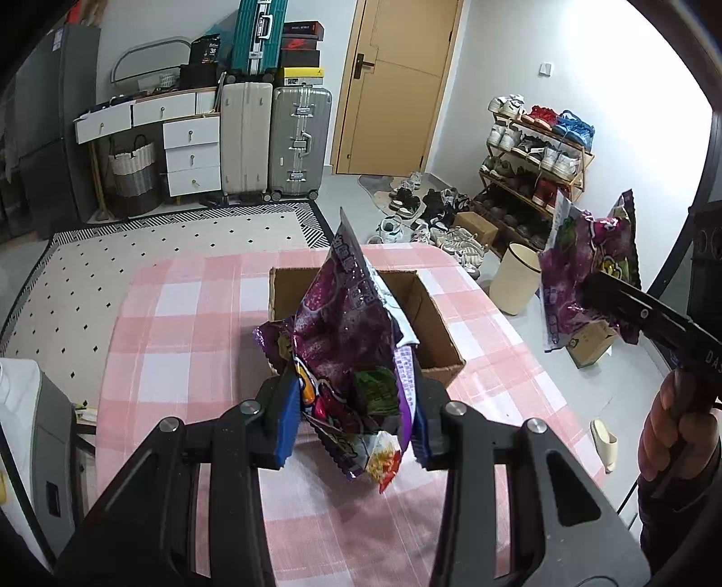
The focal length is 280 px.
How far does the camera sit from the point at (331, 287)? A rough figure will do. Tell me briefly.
Approximately 0.1 m.
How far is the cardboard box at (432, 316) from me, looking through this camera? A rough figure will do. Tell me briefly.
It's 0.3 m away.
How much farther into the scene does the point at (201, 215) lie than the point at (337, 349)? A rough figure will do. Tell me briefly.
Estimated 1.4 m.
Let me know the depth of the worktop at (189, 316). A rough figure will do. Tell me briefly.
Looks like 0.4 m.
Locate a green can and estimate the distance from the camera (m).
No green can in view, so I can't say.
